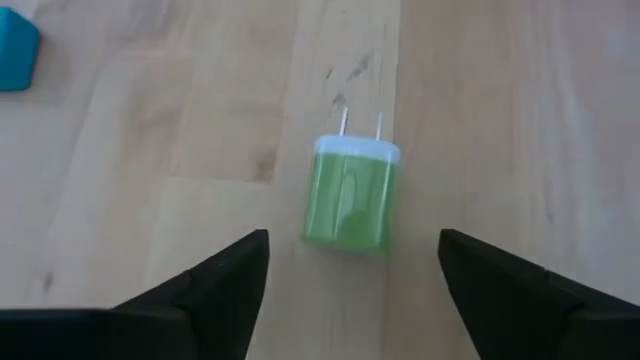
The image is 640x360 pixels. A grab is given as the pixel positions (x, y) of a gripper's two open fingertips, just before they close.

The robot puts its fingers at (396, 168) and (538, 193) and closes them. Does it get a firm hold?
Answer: No

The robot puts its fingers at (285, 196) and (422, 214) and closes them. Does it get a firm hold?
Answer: Yes

